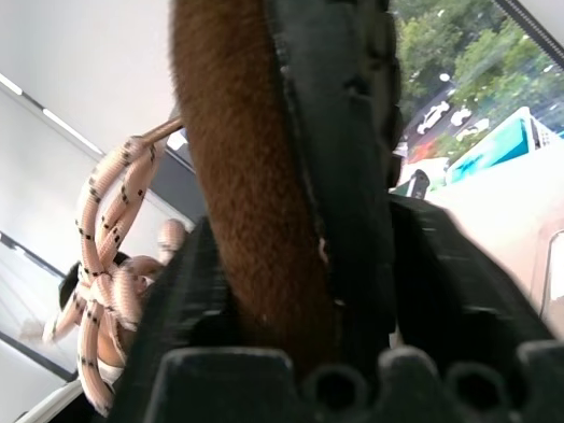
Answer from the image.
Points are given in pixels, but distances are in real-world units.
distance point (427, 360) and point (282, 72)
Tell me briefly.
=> About 0.045 m apart.
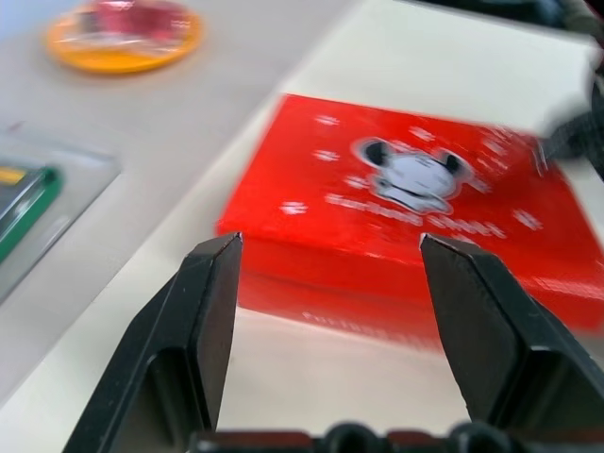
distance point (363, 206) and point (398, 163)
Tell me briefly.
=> About 0.048 m apart.
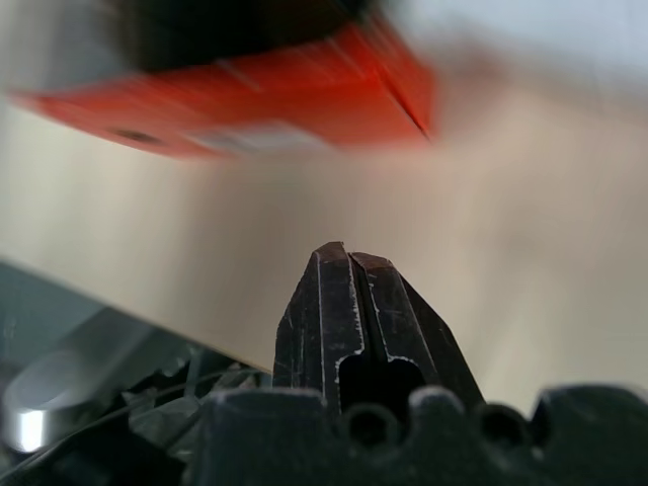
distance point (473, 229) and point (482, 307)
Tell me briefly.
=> About 0.031 m apart.
